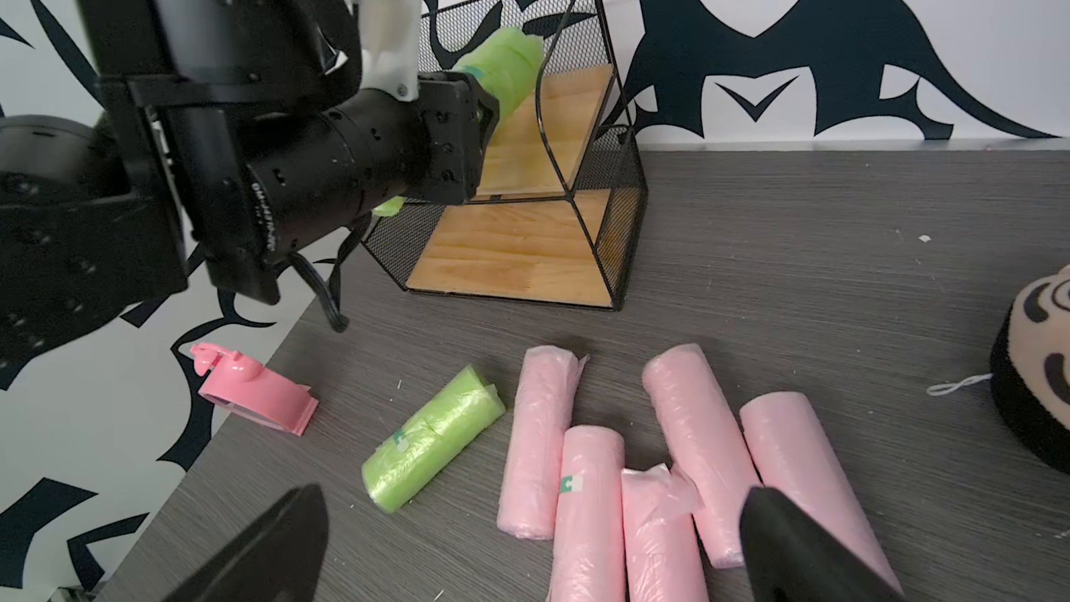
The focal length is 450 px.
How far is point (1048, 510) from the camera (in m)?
0.269
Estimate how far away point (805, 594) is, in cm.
7.7
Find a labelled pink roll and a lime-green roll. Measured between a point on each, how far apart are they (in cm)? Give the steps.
Labelled pink roll: pixel (696, 420), depth ≈ 33.1 cm
Lime-green roll: pixel (464, 408), depth ≈ 41.2 cm
Gap across the image ≈ 18.5 cm
Depth gap = 41.2 − 33.1 = 8.1 cm
Total distance = √(gap across the image² + depth gap²) = √(18.5² + 8.1²) = 20.2 cm
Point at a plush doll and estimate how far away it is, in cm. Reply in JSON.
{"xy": [1068, 355], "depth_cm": 24.2}
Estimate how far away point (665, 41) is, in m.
0.521
